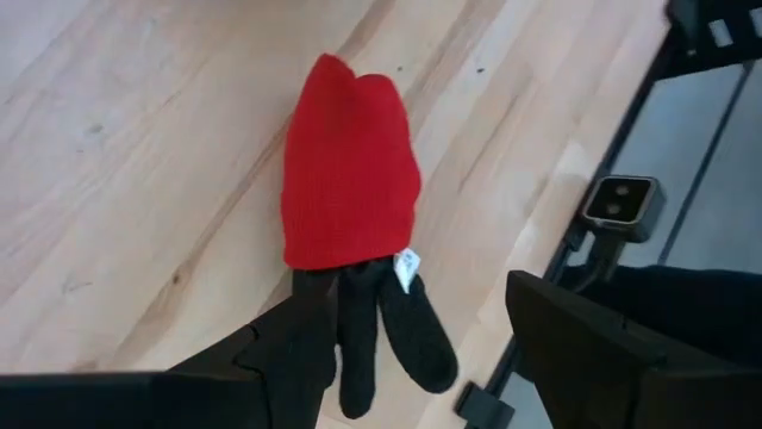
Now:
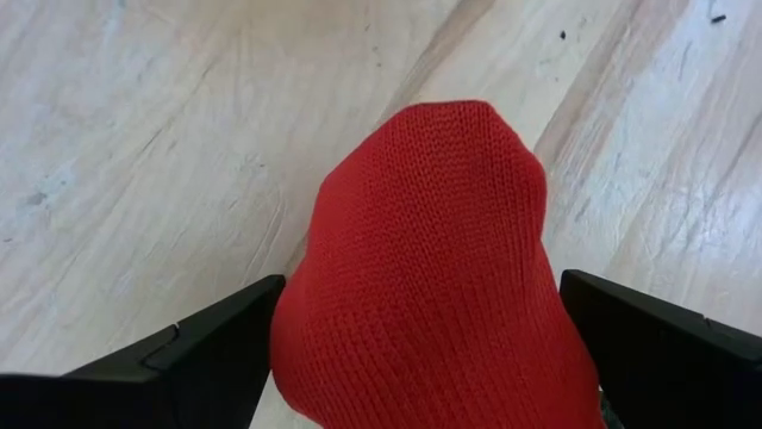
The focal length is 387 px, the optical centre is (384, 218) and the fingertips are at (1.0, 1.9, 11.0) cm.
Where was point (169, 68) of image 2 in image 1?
[180, 61]
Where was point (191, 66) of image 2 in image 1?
[193, 62]
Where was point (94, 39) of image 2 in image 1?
[138, 35]
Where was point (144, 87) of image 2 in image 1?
[164, 70]
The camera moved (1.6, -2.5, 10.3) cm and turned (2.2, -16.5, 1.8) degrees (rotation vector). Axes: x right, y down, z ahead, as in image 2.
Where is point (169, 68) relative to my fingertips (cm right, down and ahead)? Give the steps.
Same point in image 1: (180, 61)
Lens distortion: small
With the camera's turn undone = (180, 61) rotated by (-2.2, 16.5, -1.8) degrees = (305, 97)
Shift in x = 305 - 169 = 136 px
Pixels from centre = 305 - 384 = -79 px
Depth = (focal length · move right - pixels from centre · move ahead) / shift = (387 · 1.6 - (-79) · 10.3) / 136 = (619.2 - (-813.7)) / 136 = 1432.9 / 136 = 10.5 cm
Right of the camera = (x - centre x) · depth / focal length = (169 - 384) · 10.5 / 387 = -5.8 cm
Down from the camera = (y - centre y) · depth / focal length = (68 - 218) · 10.5 / 387 = -4.1 cm
Offset = (right, down, depth) - fingertips = (-5.8, -4.1, 10.5) - (1.0, 1.9, 11.0) = (-6.8, -6.0, -0.5) cm
Would the fingertips close on that exact spot? no
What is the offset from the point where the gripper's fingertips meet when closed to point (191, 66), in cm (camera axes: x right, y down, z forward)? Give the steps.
Same point in image 1: (193, 62)
Lens distortion: small
With the camera's turn undone = (193, 62) rotated by (-2.2, 16.5, -1.8) degrees = (315, 96)
Shift in x = 315 - 191 = 124 px
Pixels from centre = 315 - 384 = -69 px
Depth = (focal length · move right - pixels from centre · move ahead) / shift = (387 · 1.6 - (-69) · 10.3) / 124 = (619.2 - (-710.7)) / 124 = 1329.9 / 124 = 10.7 cm
Right of the camera = (x - centre x) · depth / focal length = (191 - 384) · 10.7 / 387 = -5.3 cm
Down from the camera = (y - centre y) · depth / focal length = (66 - 218) · 10.7 / 387 = -4.2 cm
Offset = (right, down, depth) - fingertips = (-5.3, -4.2, 10.7) - (1.0, 1.9, 11.0) = (-6.3, -6.1, -0.3) cm
Would the fingertips close on that exact spot? no
